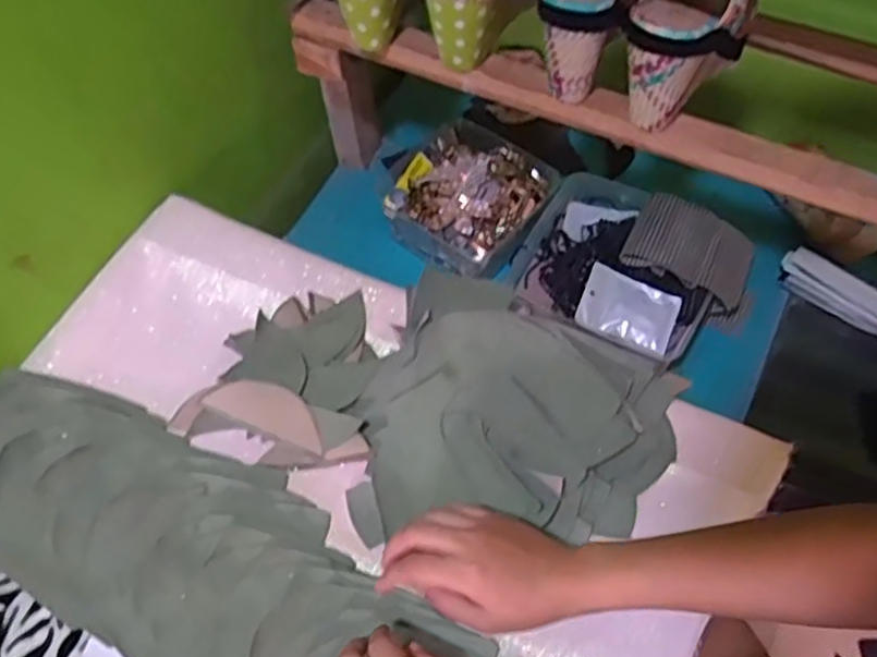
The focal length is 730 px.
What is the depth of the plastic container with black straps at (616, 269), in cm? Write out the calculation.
Edges: (537, 219), (741, 310)
Physical span ≈ 23.4 cm
Span in the image = sqrt((741 - 537)^2 + (310 - 219)^2) = 223 px
Distance = focal length * physical span / span in the image = 730 * 23.4 / 223 = 76.6 cm
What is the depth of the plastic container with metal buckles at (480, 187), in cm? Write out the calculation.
Edges: (395, 163), (517, 246)
Physical span ≈ 16.6 cm
Span in the image = sqrt((517 - 395)^2 + (246 - 163)^2) = 148 px
Distance = focal length * physical span / span in the image = 730 * 16.6 / 148 = 81.9 cm
